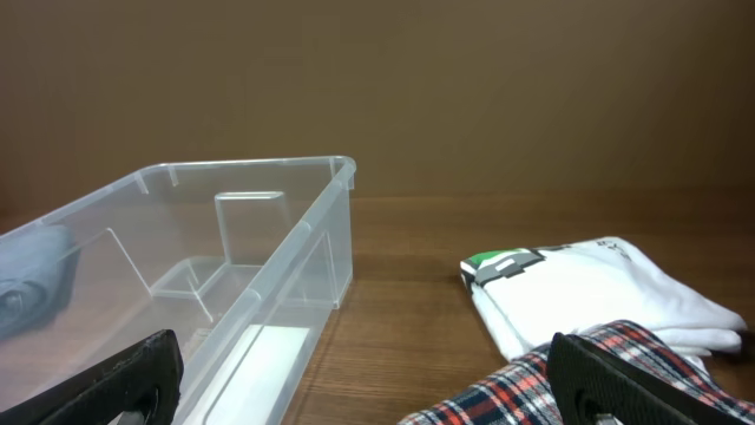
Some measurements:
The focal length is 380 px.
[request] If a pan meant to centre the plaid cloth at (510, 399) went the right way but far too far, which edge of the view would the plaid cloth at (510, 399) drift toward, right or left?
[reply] Left
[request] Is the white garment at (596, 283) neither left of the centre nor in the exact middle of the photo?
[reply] Yes
